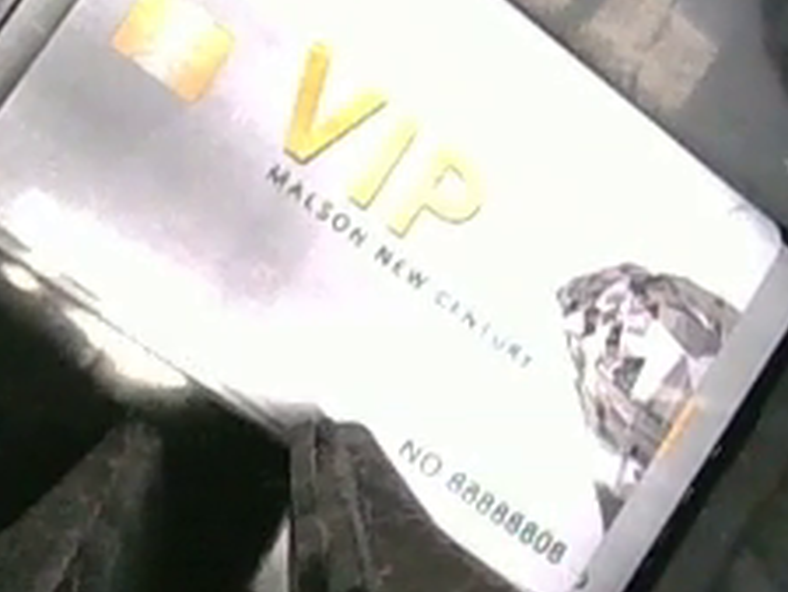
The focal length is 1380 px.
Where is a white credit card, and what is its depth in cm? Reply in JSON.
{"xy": [285, 145], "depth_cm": 15.1}
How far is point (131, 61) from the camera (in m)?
0.146
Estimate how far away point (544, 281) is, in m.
0.161
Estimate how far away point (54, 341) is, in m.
0.149
